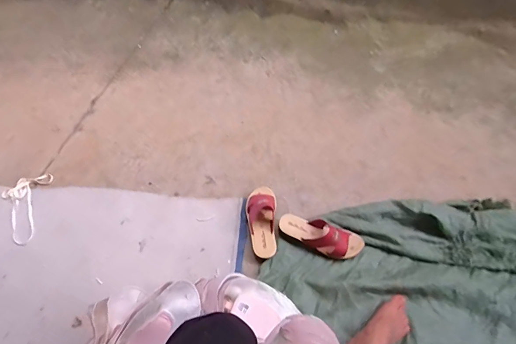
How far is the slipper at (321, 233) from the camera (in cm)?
93.4
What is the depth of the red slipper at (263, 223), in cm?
96.2
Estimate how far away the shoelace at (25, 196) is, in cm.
104.8
